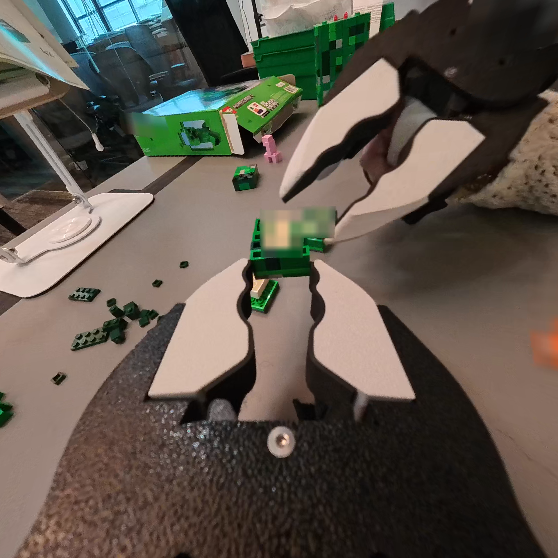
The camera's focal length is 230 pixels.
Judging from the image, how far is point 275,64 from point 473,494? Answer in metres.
0.808 metres
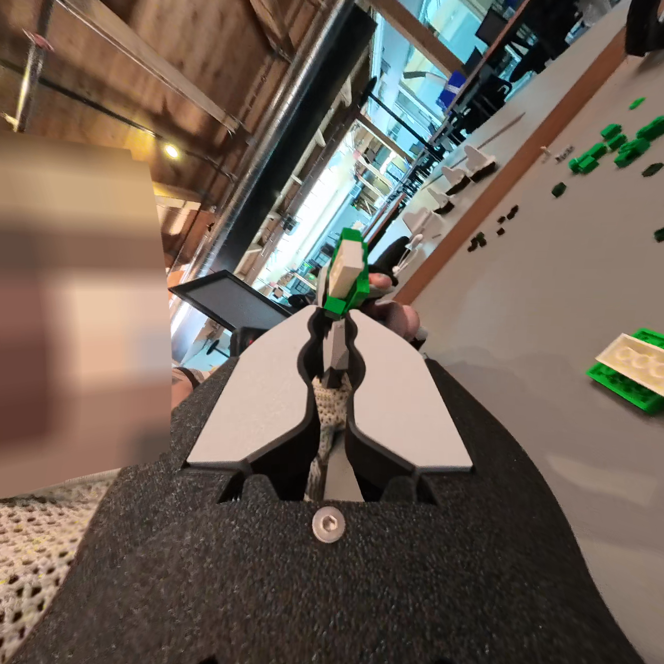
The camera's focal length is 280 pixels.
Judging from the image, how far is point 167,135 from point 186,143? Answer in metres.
0.385 metres
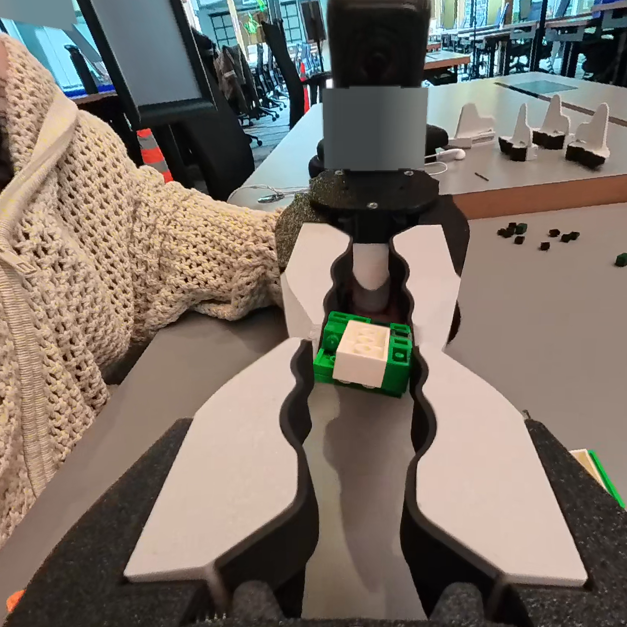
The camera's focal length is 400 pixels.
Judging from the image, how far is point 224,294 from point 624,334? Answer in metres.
0.309 metres
